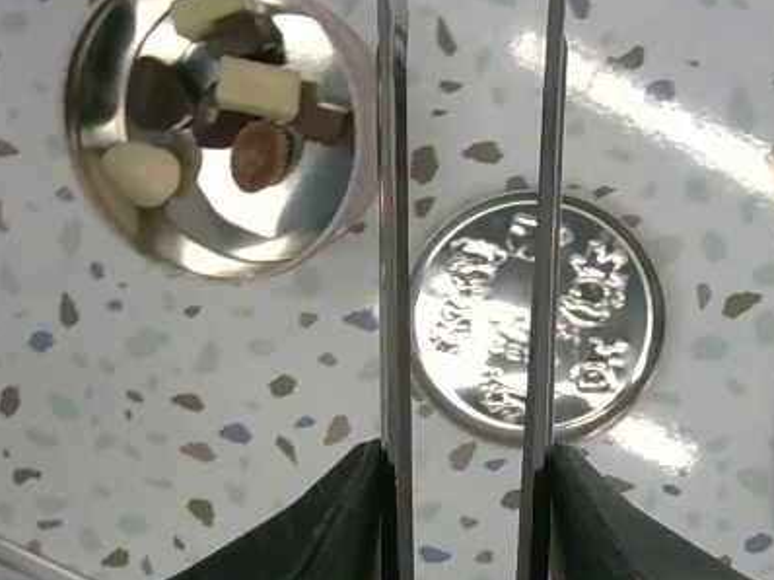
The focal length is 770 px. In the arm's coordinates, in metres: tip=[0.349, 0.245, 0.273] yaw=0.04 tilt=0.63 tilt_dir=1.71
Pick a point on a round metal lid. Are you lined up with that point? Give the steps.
Round metal lid: at (471, 273)
Spot straight below the gripper: (504, 276)
Offset right in the image ≈ -0.017 m
Offset up in the image ≈ 0.001 m
Image right, in the arm's axes = (cos(yaw), sin(yaw)) = (cos(0.04), sin(0.04)) = (0.999, 0.040)
Image up, in the arm's axes = (-sin(yaw), cos(yaw)) = (-0.040, 0.999)
Move = offset right · image right + offset up · image up = -0.017 · (0.999, 0.040) + 0.001 · (-0.040, 0.999) = (-0.017, 0.000) m
New position = tip + move = (0.349, 0.245) + (-0.017, 0.000) = (0.332, 0.245) m
Distance to move = √((-0.017)² + 0.000²) = 0.017 m
Lined up (within 0.02 m)? 0.017 < 0.02, so yes
